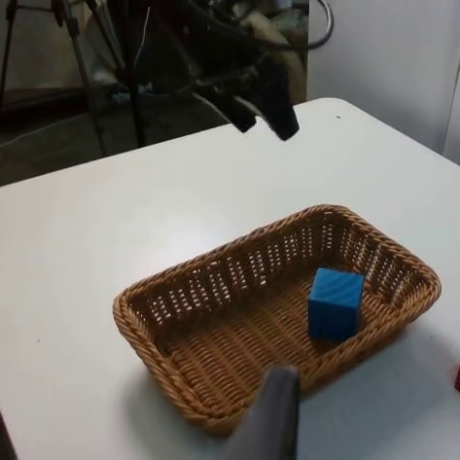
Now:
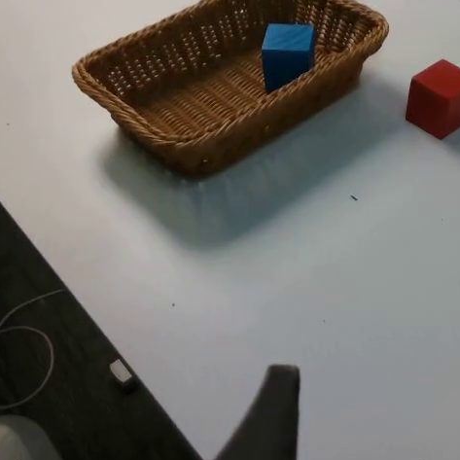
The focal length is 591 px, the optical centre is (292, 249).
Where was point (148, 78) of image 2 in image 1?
[189, 307]
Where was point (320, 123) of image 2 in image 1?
[362, 378]
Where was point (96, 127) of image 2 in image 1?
[127, 358]
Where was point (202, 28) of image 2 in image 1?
[251, 258]
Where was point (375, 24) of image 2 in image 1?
[427, 281]
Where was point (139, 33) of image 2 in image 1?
[187, 264]
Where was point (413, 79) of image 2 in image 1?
out of view
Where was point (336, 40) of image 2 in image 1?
[383, 282]
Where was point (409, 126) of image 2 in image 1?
[459, 396]
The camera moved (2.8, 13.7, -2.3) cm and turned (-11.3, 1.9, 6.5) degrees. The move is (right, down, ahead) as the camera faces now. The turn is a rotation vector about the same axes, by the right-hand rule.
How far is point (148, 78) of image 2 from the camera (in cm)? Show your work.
Same point in image 1: (189, 307)
Lens distortion: small
With the camera's turn undone = (189, 307) rotated by (11.3, -1.9, -6.5) degrees = (170, 203)
Parallax in y = 203 - 78 = 125 px
Pixels from centre = 203 - 249 = -46 px
Depth = (focal length * move down - pixels from centre * move ahead) / parallax = (591 * 13.7 - (-46) * (-2.3)) / 125 = (8096.7 - 105.8) / 125 = 7990.9 / 125 = 63.9 cm
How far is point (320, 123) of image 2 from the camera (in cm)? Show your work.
Same point in image 1: (362, 378)
Lens distortion: small
With the camera's turn undone = (362, 378) rotated by (11.3, -1.9, -6.5) degrees = (348, 252)
Parallax in y = 252 - 123 = 129 px
Pixels from centre = 252 - 249 = 3 px
Depth = (focal length * move down - pixels from centre * move ahead) / parallax = (591 * 13.7 - 3 * (-2.3)) / 129 = (8096.7 - (-6.9)) / 129 = 8103.6 / 129 = 62.8 cm
